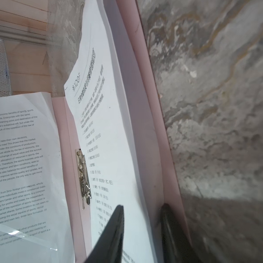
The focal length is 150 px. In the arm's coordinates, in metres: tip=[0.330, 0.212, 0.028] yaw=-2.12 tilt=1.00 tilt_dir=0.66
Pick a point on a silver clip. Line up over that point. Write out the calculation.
Silver clip: pixel (83, 177)
Going straight down, the gripper lands at: (143, 211)
Offset right in the image ≈ -0.169 m
Offset up in the image ≈ -0.047 m, ignoring height (the point only appears above the landing spot because of the viewpoint)
Image right, in the arm's axes = (cos(yaw), sin(yaw)) = (cos(-2.12), sin(-2.12)) = (-0.522, -0.853)
Image up, in the arm's axes = (-sin(yaw), cos(yaw)) = (0.853, -0.522)
Move = offset right × image right + offset up × image up = -0.169 × (-0.522, -0.853) + (-0.047) × (0.853, -0.522) = (0.048, 0.169) m
Target = tip + move = (0.330, 0.212) + (0.048, 0.169) = (0.378, 0.381) m
Length of the move = √(0.048² + 0.169²) = 0.176 m
Lined up to begin with (within 0.02 m)? 0.176 ≥ 0.02, so no
